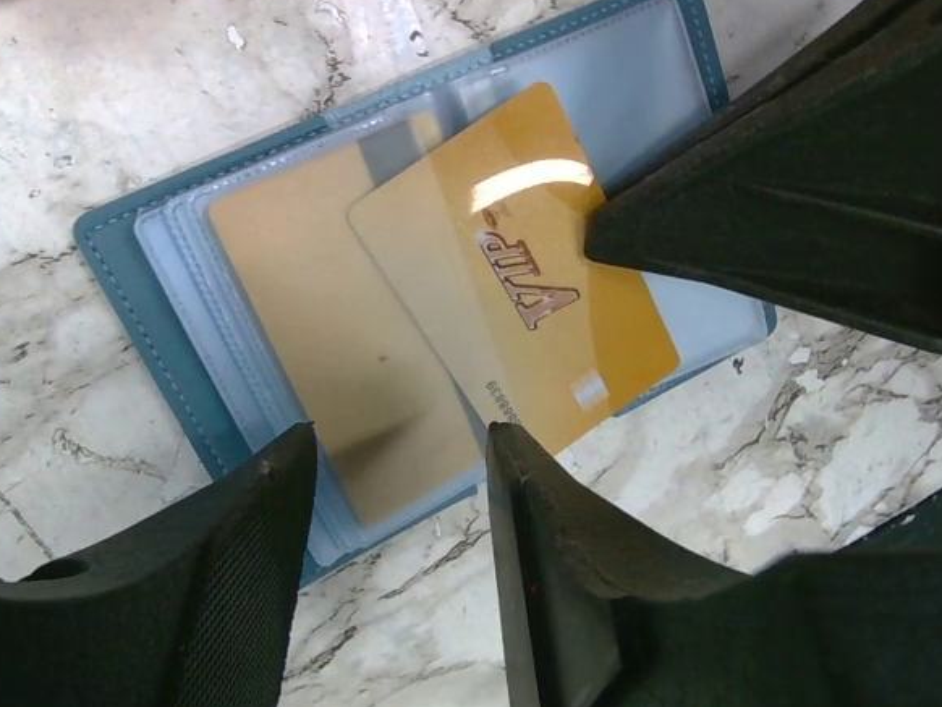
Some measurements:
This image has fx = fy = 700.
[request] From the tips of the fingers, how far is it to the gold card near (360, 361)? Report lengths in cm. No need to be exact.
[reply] The gap is 2 centimeters.
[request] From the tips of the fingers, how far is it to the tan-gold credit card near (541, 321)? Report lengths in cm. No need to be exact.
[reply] The gap is 5 centimeters.
